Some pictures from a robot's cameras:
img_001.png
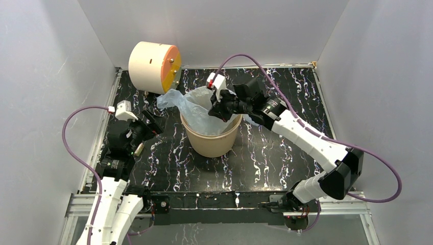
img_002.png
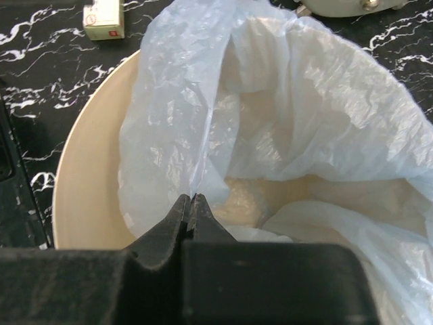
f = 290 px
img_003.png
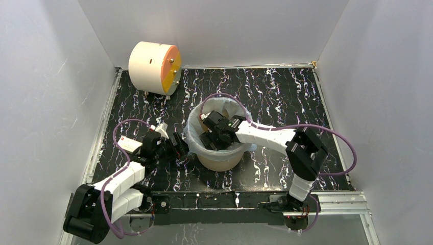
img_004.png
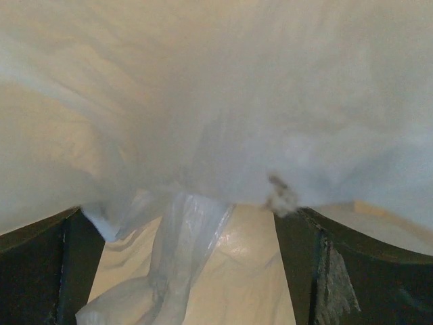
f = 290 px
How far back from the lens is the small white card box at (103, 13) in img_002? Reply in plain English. Approximately 437 mm.
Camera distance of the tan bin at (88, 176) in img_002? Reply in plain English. I'd estimate 188 mm.
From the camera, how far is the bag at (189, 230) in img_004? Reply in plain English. 167 mm, roughly.
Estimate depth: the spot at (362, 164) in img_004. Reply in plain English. 169 mm.
